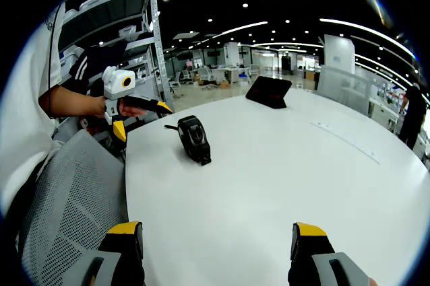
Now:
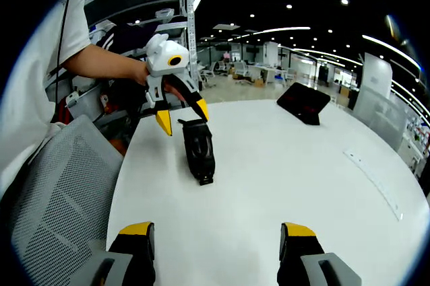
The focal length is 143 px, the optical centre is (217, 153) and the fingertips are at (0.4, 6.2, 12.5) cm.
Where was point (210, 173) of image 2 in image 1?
[207, 154]
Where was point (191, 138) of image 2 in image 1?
[188, 129]
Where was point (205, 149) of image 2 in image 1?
[200, 135]
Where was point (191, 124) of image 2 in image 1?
[185, 120]
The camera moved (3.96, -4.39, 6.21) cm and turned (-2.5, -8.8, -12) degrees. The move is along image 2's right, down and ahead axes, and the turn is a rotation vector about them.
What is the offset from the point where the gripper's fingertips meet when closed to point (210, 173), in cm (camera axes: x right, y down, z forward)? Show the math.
In image 1: (207, 154)
Lens distortion: small
Corrected for the turn = (207, 154) rotated by (2.5, 8.8, 12) degrees = (230, 148)
Shift in y = 148 − 173 = -25 px
Pixels from centre = 148 − 153 = -5 px
Depth = (focal length × move down − pixels from centre × move ahead) / shift = (143 × (-4.39) − (-5) × 6.21) / (-25) = (-627.77 − (-31.05)) / (-25) = -596.72 / (-25) = 23.9 cm
Right of the camera = (x − centre x) × depth / focal length = (210 − 217) × 23.9 / 143 = -1.2 cm
Down from the camera = (y − centre y) × depth / focal length = (173 − 153) × 23.9 / 143 = 3.3 cm
From the fingertips = (right, down, depth) − fingertips = (-1.2, 3.3, 23.9) − (0.4, 6.2, 12.5) = (-1.6, -2.9, 11.4) cm
Between the fingers? no
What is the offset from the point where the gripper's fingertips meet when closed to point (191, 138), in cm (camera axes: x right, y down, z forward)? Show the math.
In image 1: (188, 129)
Lens distortion: small
Corrected for the turn = (188, 129) rotated by (2.5, 8.8, 12) degrees = (216, 120)
Shift in x = 216 − 191 = 25 px
Pixels from centre = 216 − 217 = -1 px
Depth = (focal length × move right − pixels from centre × move ahead) / shift = (143 × 3.96 − (-1) × 6.21) / 25 = (566.28 − (-6.21)) / 25 = 572.49 / 25 = 22.9 cm
Right of the camera ≈ -4.4 cm
Down from the camera ≈ -2.4 cm
From the fingertips = (right, down, depth) − fingertips = (-4.4, -2.4, 22.9) − (0.4, 6.2, 12.5) = (-4.8, -8.6, 10.4) cm
Between the fingers? no
